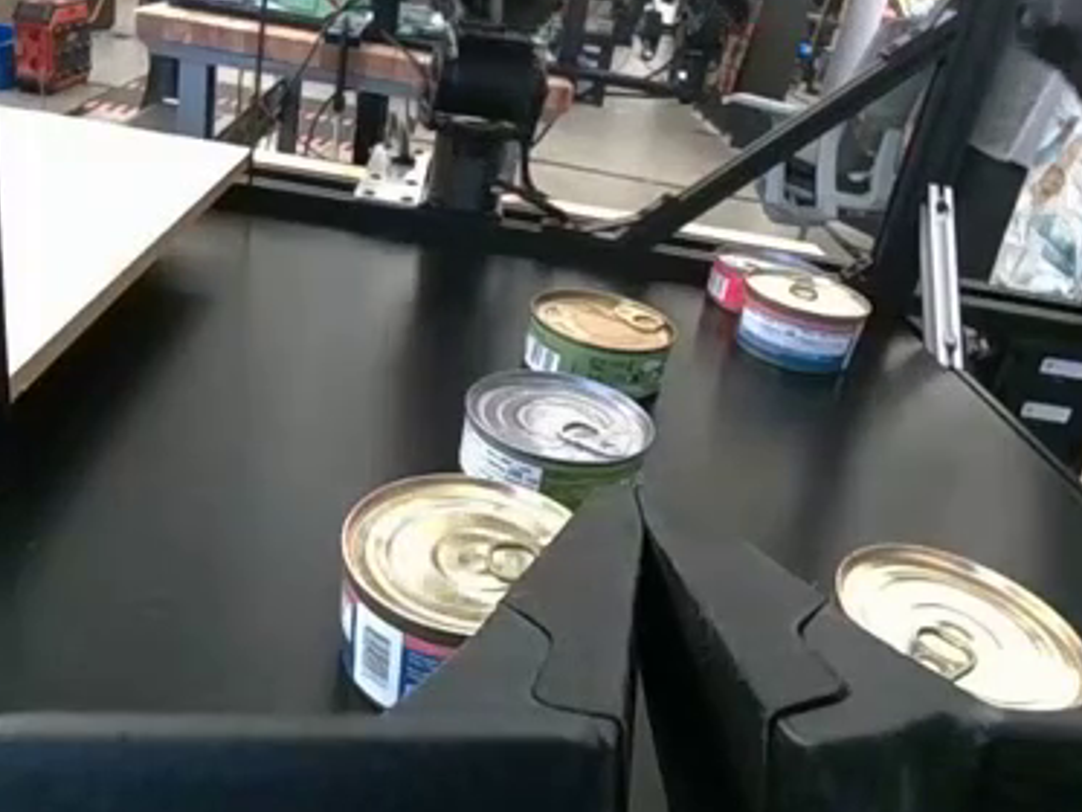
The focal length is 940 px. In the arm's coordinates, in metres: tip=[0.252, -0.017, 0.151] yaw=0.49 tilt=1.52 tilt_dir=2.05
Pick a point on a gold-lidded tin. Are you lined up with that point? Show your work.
Gold-lidded tin: pixel (451, 569)
Spot straight below the gripper: below the image
Error right in the image ~ -0.024 m
Error up in the image ~ 0.143 m
Image right, in the arm's axes = (cos(yaw), sin(yaw)) = (cos(0.49), sin(0.49)) = (0.882, 0.471)
Image up, in the arm's axes = (-sin(yaw), cos(yaw)) = (-0.471, 0.882)
Move = error right * image right + error up * image up = -0.024 * (0.882, 0.471) + 0.143 * (-0.471, 0.882) = (-0.089, 0.115) m
Target = tip + move = (0.252, -0.017) + (-0.089, 0.115) = (0.163, 0.098) m
Distance to move = sqrt((-0.089)**2 + 0.115**2) = 0.145 m
Lined up (within 0.02 m)? 0.145 >= 0.02, so no
